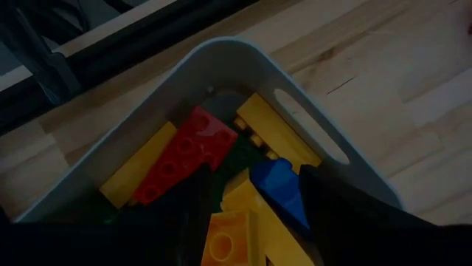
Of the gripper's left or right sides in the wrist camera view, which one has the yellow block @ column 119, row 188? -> Left.
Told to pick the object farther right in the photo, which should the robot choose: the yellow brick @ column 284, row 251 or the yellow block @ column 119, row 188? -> The yellow brick.
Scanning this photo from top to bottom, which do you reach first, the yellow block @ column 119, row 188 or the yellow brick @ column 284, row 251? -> The yellow block.
